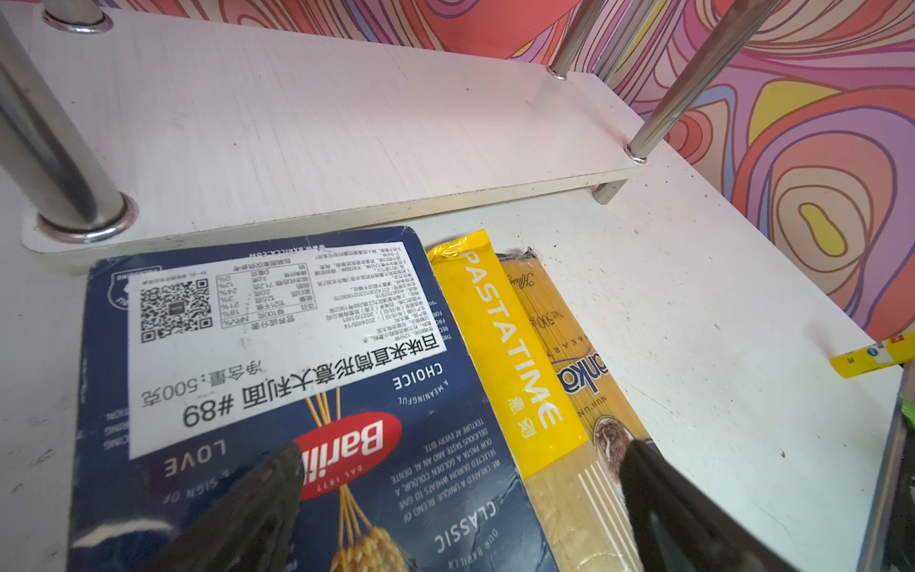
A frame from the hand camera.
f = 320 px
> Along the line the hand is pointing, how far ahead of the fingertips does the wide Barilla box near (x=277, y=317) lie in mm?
~52 millimetres
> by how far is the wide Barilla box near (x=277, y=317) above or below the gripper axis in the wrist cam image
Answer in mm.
up 14 millimetres
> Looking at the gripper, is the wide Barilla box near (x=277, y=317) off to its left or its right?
left
